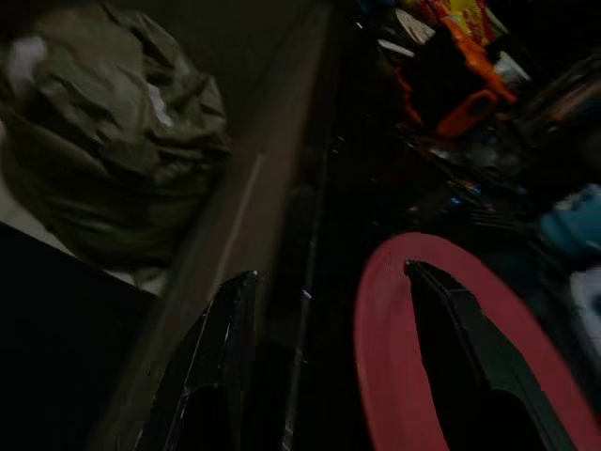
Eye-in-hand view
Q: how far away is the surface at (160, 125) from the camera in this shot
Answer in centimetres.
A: 56.8
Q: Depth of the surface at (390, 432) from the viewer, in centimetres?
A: 16.2
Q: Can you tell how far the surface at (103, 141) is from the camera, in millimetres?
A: 531
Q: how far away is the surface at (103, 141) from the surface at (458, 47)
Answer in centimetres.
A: 50.2
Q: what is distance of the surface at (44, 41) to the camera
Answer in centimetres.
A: 54.0
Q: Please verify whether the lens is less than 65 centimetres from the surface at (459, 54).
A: Yes.
